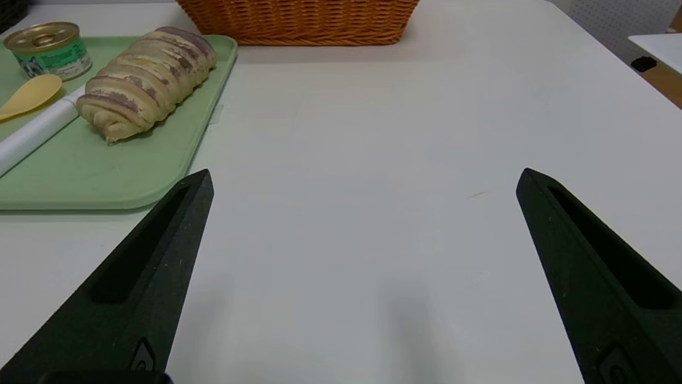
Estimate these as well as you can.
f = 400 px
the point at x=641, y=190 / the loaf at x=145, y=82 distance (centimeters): 36
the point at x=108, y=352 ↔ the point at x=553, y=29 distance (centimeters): 59
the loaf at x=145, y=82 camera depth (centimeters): 31
